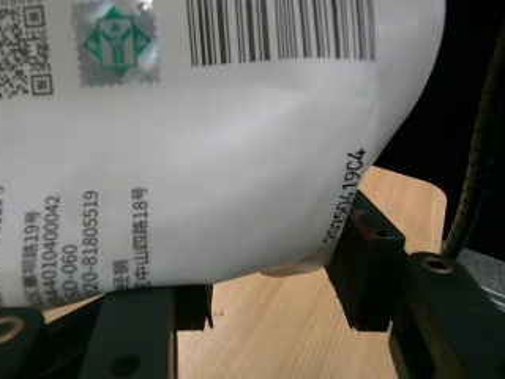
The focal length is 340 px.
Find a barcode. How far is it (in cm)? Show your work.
Location: (243, 30)
Endpoints: (190, 33), (374, 33)
Span in the image = 374 - 190 = 184 px
True span ~ 3.3 cm
Depth = focal length * true span / span in the image = 340 * 3.3 / 184 = 6.1 cm
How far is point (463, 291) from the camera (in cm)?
6.3
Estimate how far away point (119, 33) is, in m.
0.060
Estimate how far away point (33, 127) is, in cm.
6.1
